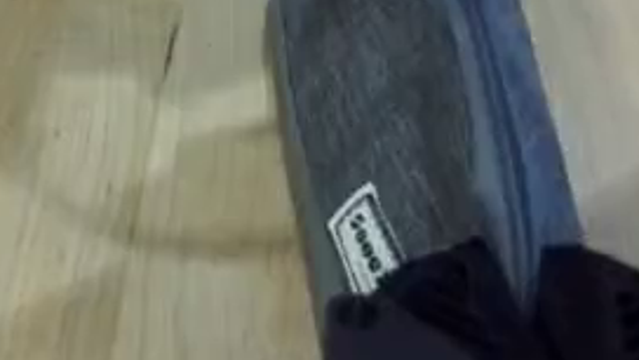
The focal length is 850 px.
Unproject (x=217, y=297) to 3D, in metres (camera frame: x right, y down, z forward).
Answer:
(-0.032, 0.037, 0.268)

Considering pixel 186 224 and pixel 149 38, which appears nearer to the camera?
pixel 186 224

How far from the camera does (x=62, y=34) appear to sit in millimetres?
332

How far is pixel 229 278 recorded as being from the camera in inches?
10.75

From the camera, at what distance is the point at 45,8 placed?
0.341m

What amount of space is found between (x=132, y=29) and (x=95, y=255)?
0.345ft

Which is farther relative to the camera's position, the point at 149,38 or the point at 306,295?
the point at 149,38

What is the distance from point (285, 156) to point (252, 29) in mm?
72

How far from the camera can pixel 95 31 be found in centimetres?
33.5

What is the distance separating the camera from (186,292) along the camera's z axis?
0.881 feet

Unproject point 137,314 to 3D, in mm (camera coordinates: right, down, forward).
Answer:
(-56, 41, 262)

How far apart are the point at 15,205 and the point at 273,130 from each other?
0.306ft

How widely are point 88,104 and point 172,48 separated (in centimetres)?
4.2

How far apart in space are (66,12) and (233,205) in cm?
11.4

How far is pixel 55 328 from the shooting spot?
0.257 m

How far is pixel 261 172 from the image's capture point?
30.0cm

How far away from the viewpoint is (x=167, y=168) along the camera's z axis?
0.298 metres

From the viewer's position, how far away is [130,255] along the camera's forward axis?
0.902ft

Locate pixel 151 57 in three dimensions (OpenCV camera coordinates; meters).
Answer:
(-0.065, -0.047, 0.330)

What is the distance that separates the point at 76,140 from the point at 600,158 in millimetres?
191
